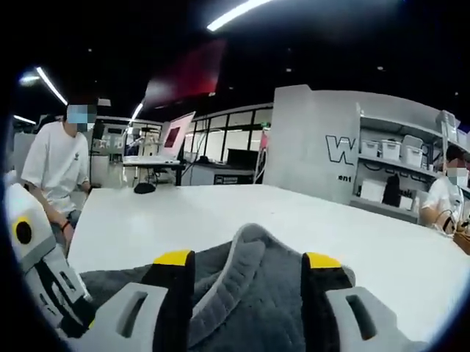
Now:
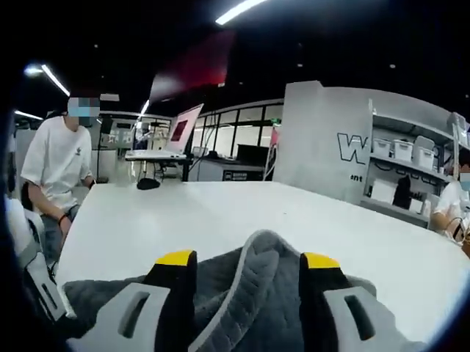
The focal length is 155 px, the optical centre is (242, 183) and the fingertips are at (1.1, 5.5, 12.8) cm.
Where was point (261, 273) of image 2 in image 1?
[249, 258]
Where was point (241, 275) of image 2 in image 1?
[232, 259]
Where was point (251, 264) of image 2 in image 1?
[240, 251]
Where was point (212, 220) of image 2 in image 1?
[206, 220]
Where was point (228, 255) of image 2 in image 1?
[221, 247]
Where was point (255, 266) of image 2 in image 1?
[243, 252]
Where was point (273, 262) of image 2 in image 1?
[260, 251]
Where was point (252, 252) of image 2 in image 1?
[241, 242]
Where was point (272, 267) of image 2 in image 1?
[259, 254]
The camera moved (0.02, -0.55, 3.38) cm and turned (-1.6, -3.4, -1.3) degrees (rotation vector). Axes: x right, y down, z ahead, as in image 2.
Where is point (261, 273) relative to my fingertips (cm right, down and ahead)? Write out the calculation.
Same point in image 1: (249, 258)
Lens distortion: too large to triangulate
Estimated depth: about 16.3 cm
Right of the camera: about 2.2 cm
Down from the camera: about 10.8 cm
Offset = (right, down, depth) - fingertips = (2.2, 10.8, 16.3) - (1.1, 5.5, 12.8) = (1.1, 5.3, 3.5) cm
Would closing now pinch that exact spot? no
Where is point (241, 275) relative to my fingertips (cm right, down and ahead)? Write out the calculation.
Same point in image 1: (232, 259)
Lens distortion: too large to triangulate
Estimated depth: about 15.2 cm
Right of the camera: about -0.2 cm
Down from the camera: about 10.3 cm
Offset = (right, down, depth) - fingertips = (-0.2, 10.3, 15.2) - (1.1, 5.5, 12.8) = (-1.3, 4.8, 2.4) cm
Would closing now pinch that exact spot? no
